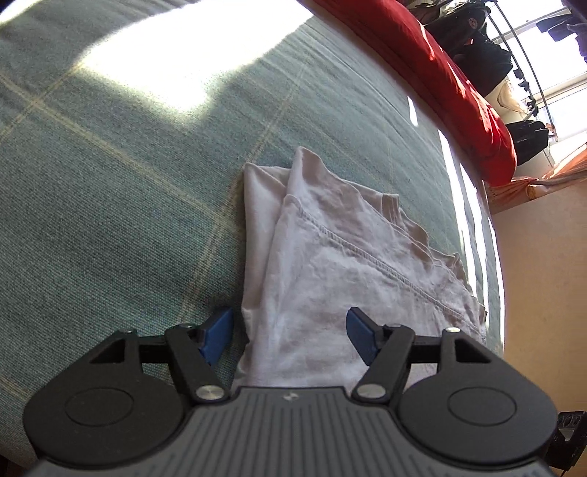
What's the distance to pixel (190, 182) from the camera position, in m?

0.161 metres

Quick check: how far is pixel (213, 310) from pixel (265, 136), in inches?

5.7 inches

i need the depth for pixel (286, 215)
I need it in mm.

183 millimetres

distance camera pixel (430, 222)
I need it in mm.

364 millimetres

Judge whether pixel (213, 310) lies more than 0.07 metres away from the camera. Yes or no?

yes

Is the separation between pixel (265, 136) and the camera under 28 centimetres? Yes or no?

yes

